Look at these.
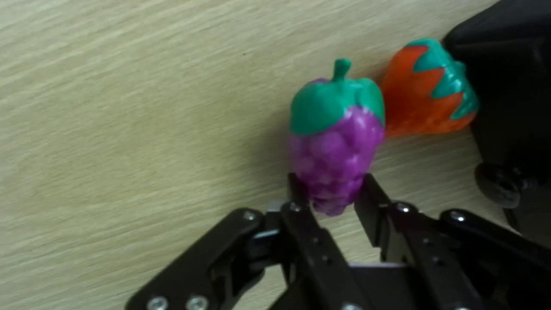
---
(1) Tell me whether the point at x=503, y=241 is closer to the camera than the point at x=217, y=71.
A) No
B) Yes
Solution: B
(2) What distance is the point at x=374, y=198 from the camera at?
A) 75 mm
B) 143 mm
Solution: B
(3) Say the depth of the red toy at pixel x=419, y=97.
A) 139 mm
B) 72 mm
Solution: A
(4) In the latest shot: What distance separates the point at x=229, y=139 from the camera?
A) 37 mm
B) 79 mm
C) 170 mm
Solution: C
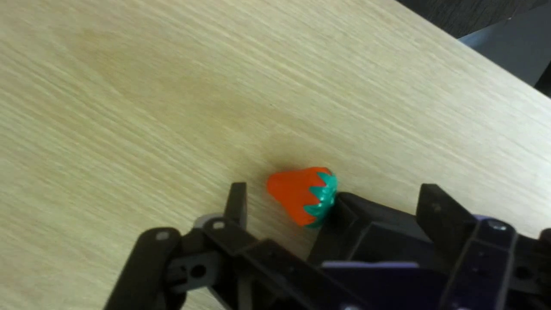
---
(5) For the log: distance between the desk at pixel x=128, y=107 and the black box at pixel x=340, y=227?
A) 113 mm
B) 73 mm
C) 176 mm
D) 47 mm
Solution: C
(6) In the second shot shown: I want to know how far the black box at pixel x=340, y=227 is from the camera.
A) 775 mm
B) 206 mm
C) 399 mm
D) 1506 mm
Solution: B
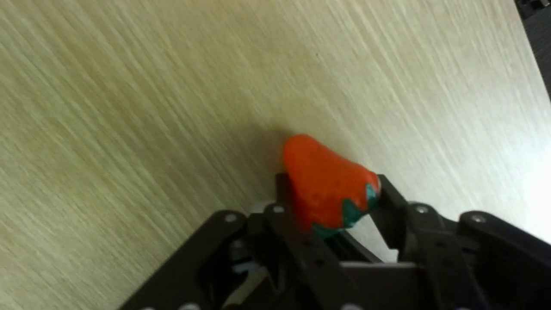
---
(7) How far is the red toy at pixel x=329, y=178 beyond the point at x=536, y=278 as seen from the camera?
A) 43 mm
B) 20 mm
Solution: A
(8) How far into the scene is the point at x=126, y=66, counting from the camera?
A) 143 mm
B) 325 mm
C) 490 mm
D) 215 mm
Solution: A
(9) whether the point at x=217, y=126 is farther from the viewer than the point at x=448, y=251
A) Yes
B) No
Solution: A
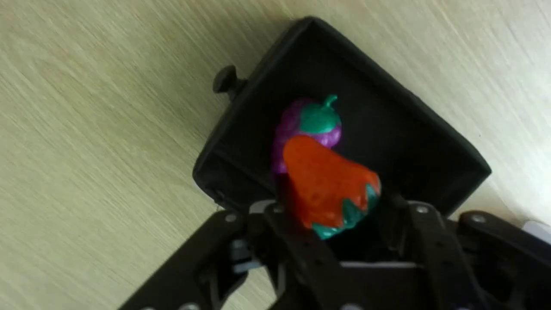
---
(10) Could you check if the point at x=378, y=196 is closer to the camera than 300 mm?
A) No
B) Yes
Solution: B
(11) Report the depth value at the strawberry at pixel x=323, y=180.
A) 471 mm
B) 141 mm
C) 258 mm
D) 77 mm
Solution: B
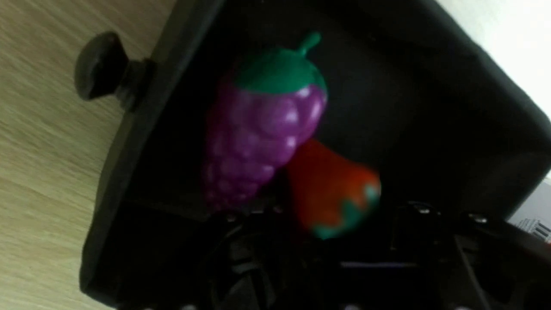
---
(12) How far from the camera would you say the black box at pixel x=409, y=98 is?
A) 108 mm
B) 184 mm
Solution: B
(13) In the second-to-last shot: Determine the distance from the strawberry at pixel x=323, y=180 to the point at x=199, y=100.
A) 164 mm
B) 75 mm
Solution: A
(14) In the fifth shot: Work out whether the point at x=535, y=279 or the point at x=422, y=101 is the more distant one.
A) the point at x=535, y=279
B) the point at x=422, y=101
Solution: B
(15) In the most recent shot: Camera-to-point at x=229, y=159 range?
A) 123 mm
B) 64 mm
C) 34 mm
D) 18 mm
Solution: A
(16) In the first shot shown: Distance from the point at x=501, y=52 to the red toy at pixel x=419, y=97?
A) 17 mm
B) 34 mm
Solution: B
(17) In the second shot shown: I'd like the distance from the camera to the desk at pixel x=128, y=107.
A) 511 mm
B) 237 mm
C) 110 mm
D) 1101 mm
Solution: B
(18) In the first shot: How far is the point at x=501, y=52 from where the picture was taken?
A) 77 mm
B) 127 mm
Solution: B
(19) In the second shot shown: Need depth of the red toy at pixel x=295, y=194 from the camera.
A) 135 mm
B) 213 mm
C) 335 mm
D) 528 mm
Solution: B
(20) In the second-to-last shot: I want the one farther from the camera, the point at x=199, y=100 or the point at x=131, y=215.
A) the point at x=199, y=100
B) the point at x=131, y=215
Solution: B
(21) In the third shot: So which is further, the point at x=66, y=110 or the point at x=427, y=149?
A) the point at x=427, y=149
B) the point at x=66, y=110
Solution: A
